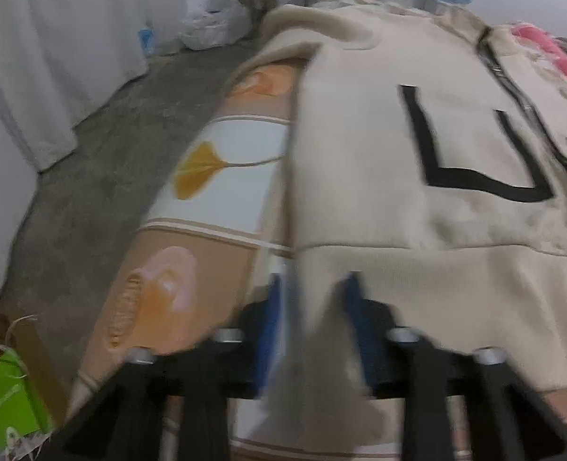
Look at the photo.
Query: Camera distance of the spot at 364,36 (cm)?
Result: 27.1
Query: I want the one farther from the camera, the spot at 452,132 or the jacket at 408,288.
Result: spot at 452,132
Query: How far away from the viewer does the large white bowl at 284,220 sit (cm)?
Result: not in the image
Query: Please report the distance between the lens and the spot at 262,291. Use cm.
Result: 12.7
